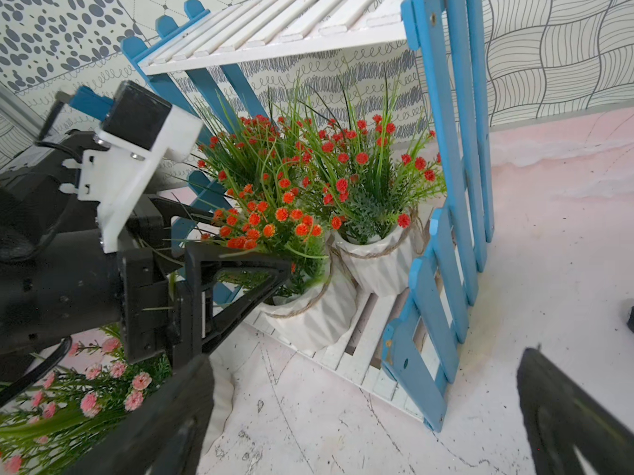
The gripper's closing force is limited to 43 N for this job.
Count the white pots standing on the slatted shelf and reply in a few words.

Two white pots

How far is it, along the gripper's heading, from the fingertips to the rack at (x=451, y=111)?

125 mm.

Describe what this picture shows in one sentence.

A black robot gripper reaches toward a potted plant with orange-red flowers on a blue and white slatted rack, with pink flowers at the lower left.

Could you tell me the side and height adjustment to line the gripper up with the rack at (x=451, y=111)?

Right 52 mm, then up 45 mm.

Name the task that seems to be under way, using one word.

Grasping

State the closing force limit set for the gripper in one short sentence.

The closing force limit is 43 N.

